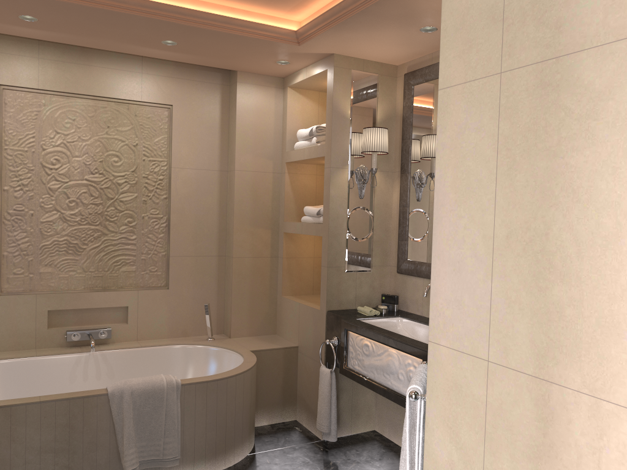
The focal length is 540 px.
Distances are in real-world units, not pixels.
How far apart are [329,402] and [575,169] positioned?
8.50 ft

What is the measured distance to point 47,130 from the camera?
3538mm

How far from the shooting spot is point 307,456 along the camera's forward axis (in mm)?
3296

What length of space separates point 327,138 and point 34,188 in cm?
192

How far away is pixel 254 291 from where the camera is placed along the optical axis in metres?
4.09

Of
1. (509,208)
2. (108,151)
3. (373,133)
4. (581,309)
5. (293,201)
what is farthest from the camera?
(293,201)

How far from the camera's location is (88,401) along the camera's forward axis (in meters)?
2.71

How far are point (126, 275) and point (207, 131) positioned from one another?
3.90 feet

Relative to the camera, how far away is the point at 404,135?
354cm

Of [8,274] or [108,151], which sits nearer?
[8,274]

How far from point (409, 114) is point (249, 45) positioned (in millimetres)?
1095

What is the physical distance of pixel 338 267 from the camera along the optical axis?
11.6 ft

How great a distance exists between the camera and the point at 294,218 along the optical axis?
4.13 meters

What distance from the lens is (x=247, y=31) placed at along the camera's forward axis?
3.15 m

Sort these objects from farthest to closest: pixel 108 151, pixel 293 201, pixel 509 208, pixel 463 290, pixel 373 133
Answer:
pixel 293 201
pixel 108 151
pixel 373 133
pixel 463 290
pixel 509 208

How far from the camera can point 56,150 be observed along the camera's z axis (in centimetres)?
356

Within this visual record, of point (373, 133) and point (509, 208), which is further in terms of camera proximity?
point (373, 133)

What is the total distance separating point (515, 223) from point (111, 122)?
3234mm

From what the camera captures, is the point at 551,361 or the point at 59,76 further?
the point at 59,76

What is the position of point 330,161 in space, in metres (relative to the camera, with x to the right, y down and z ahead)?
(0.11, -0.47, 3.47)

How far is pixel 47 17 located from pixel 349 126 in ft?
6.02

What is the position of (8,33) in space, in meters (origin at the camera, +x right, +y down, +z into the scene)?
(-1.82, -1.20, 3.24)

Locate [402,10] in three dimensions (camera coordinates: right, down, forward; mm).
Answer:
(440, -1111, 2682)
